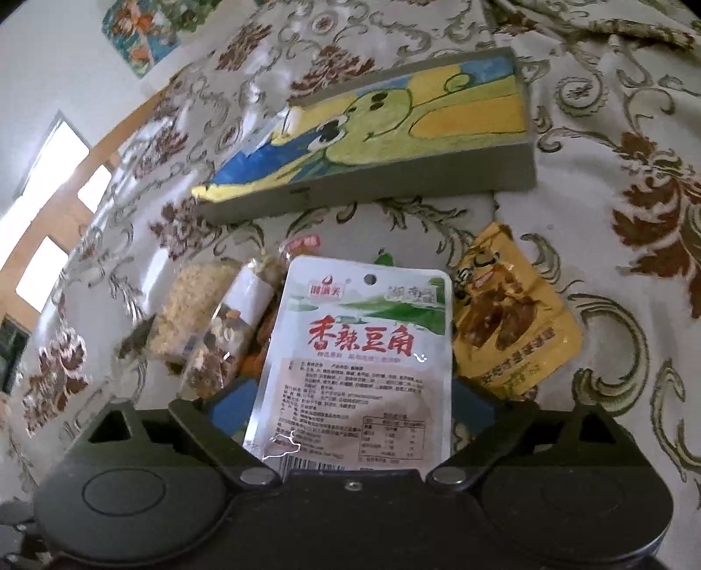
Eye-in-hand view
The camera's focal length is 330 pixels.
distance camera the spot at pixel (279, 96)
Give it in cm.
48.1 cm
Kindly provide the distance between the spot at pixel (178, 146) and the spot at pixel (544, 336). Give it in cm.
67.7 cm
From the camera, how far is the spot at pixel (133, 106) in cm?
95.0 cm
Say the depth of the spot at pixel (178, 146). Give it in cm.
53.0 cm
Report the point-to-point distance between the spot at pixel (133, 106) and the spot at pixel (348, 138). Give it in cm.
127.3 cm
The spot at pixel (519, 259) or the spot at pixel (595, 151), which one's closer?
the spot at pixel (519, 259)
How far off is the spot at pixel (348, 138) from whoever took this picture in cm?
34.3 cm
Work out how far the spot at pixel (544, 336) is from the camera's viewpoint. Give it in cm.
12.0 cm
